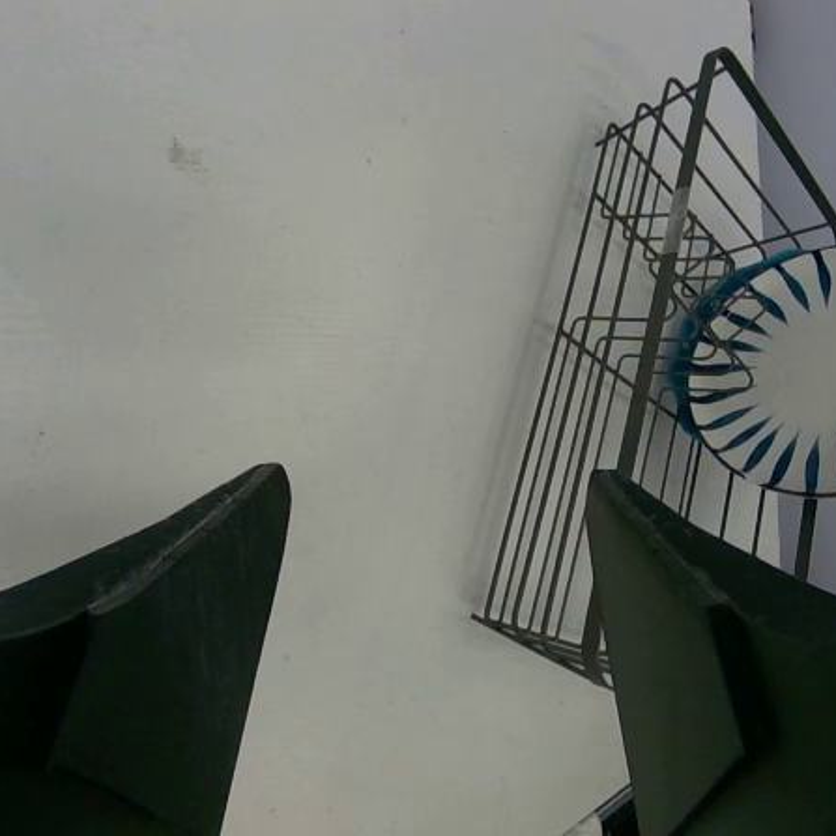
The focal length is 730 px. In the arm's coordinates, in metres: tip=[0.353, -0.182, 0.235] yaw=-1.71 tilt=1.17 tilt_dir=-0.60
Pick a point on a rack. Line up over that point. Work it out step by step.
Rack: at (661, 311)
Where the gripper would land: (80, 470)
Gap right in the image ~ 0.260 m
Gap up in the image ~ 0.089 m
Image right, in the arm's axes = (cos(yaw), sin(yaw)) = (cos(-1.71), sin(-1.71)) = (-0.139, -0.990)
Image up, in the arm's axes = (-sin(yaw), cos(yaw)) = (0.990, -0.139)
Move = gap right * image right + gap up * image up = 0.260 * (-0.139, -0.990) + 0.089 * (0.990, -0.139) = (0.052, -0.270) m
Target = tip + move = (0.353, -0.182) + (0.052, -0.270) = (0.405, -0.452) m
Length of the move = sqrt(0.052**2 + (-0.270)**2) = 0.275 m
Already lined up (within 0.02 m)? 0.275 >= 0.02, so no
